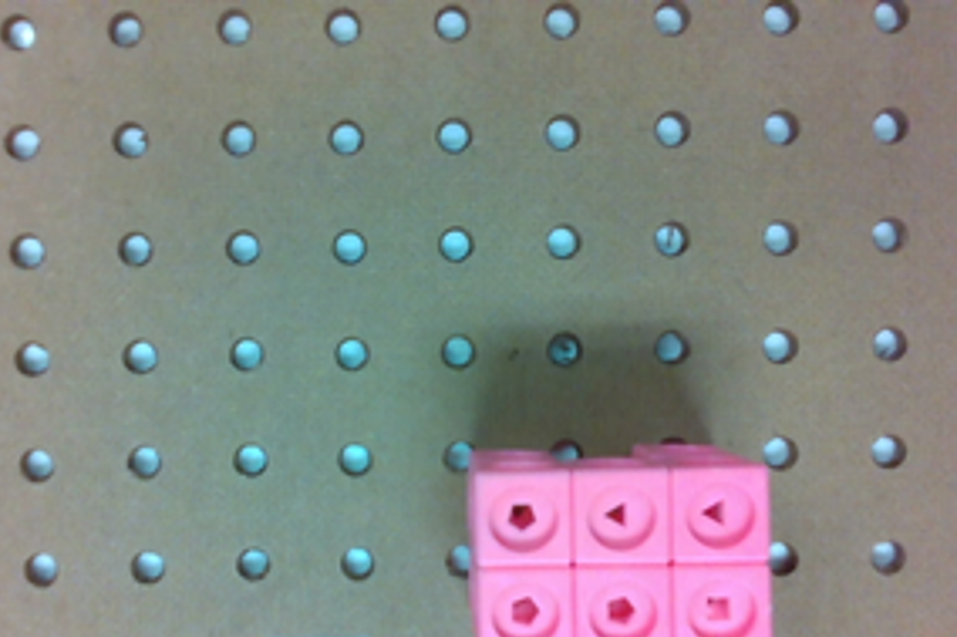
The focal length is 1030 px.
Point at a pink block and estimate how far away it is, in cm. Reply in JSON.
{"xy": [719, 598], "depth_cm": 21.1}
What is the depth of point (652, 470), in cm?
20.6
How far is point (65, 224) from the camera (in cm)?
24.4
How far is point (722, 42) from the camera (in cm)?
24.0
